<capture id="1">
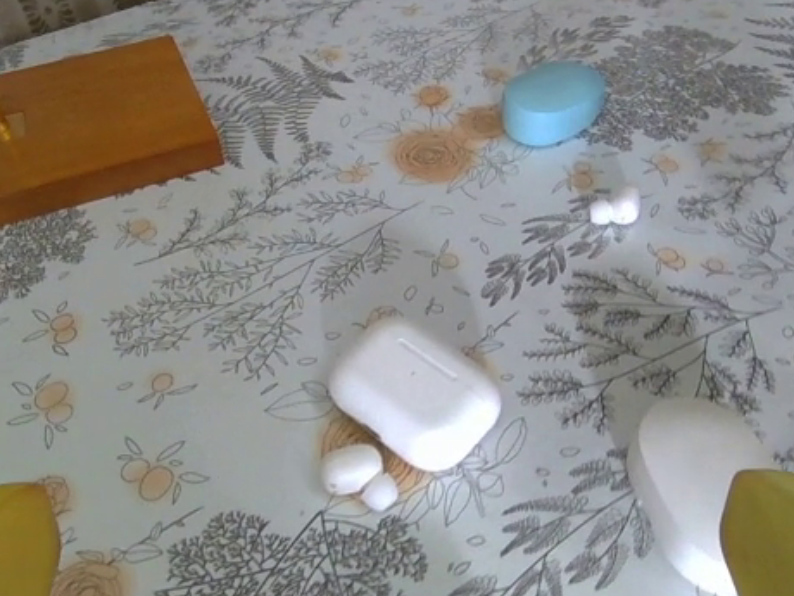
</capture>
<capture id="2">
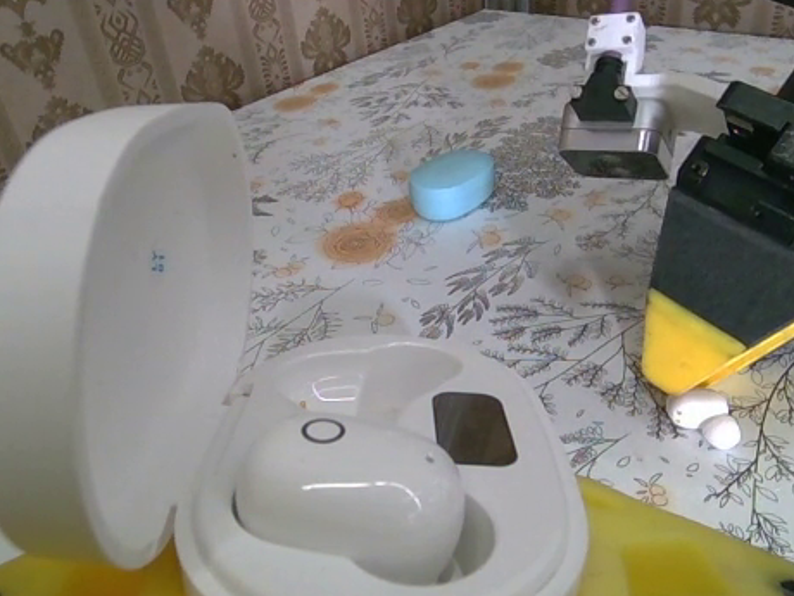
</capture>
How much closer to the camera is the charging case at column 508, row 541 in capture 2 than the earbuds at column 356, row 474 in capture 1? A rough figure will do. 16cm
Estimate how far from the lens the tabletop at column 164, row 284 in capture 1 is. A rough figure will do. 30cm
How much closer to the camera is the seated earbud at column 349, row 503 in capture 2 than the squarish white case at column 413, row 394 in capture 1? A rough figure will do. 18cm
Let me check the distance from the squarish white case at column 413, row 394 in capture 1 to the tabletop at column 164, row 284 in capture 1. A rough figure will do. 13cm
